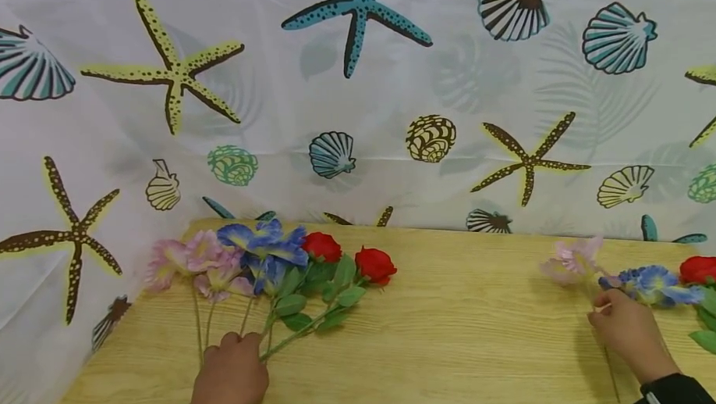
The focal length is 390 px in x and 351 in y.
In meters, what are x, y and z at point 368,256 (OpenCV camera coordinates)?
(0.019, 0.098, 0.647)

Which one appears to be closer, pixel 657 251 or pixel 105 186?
pixel 105 186

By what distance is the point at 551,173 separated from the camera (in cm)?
64.2

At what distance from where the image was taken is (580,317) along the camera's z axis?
23.56 inches

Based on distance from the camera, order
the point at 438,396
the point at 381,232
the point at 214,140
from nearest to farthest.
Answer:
the point at 438,396 → the point at 214,140 → the point at 381,232

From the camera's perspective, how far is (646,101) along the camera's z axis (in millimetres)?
539

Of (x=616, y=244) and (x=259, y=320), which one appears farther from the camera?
(x=616, y=244)

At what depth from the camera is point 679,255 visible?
2.240 feet

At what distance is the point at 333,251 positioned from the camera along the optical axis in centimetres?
68.9

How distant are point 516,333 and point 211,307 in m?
0.47

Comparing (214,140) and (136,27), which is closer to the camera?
(136,27)

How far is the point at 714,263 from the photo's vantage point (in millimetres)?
584

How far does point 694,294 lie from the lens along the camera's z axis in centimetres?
56.3

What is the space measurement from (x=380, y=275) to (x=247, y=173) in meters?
0.31

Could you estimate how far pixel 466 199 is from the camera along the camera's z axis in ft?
2.36

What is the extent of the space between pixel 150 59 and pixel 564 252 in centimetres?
65.3

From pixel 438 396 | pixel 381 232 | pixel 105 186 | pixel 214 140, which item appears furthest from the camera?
pixel 381 232

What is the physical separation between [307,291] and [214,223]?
0.28 meters

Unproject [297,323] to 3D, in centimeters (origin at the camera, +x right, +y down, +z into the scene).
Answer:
(-9.0, 20.4, 61.3)

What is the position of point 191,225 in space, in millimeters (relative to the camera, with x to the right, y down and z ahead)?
(-324, 51, 814)

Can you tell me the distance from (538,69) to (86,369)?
792 mm

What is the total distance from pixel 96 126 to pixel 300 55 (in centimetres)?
29.5

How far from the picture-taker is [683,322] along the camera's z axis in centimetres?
57.1
